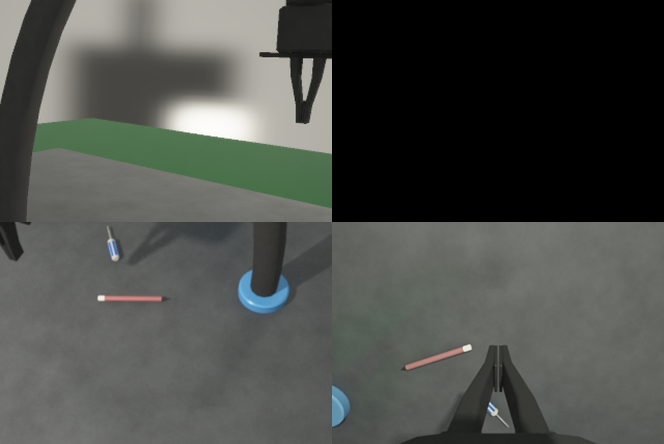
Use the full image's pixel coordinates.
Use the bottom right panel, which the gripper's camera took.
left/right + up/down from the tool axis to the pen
10.4cm to the left and 10.1cm down in the gripper's frame.
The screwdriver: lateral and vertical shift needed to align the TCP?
About 0.7cm to the left and 21.2cm down.
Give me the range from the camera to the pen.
Depth: 36.4cm.
